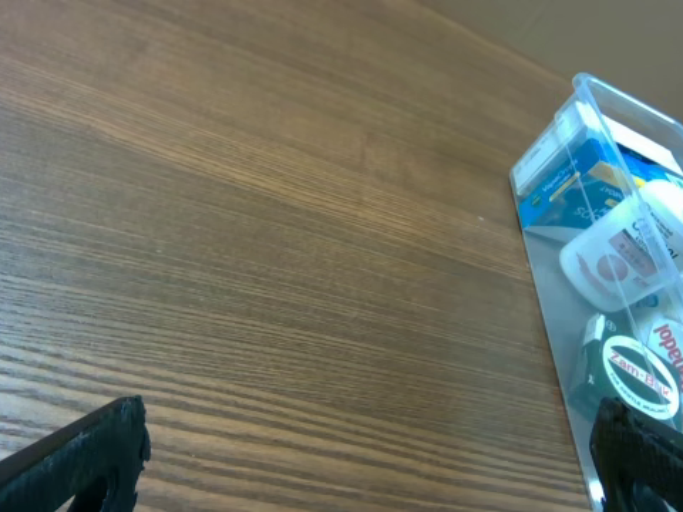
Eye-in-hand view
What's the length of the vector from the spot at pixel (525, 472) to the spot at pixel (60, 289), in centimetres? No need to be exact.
Approximately 25 cm.
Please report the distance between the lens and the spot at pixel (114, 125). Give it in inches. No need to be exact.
11 in from the camera.
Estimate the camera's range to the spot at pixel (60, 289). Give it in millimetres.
The depth is 207 mm.
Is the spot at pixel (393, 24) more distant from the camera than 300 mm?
Yes.
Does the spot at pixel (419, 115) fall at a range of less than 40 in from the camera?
Yes.
